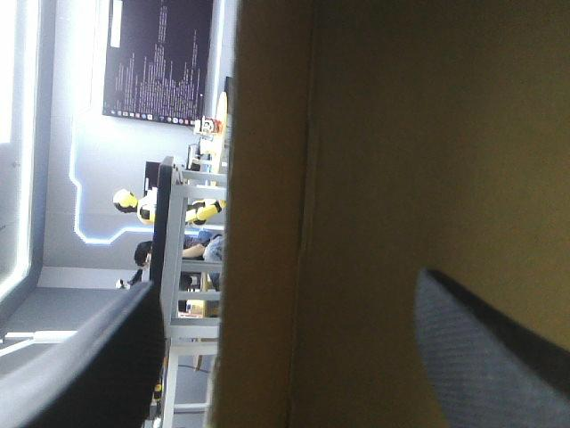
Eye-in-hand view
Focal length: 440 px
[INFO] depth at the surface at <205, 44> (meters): 5.38
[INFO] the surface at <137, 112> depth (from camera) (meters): 5.33
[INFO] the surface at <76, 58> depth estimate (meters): 5.11
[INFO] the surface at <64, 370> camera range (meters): 0.08
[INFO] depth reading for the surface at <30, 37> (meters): 4.71
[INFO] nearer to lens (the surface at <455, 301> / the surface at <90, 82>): surface at <455, 301>
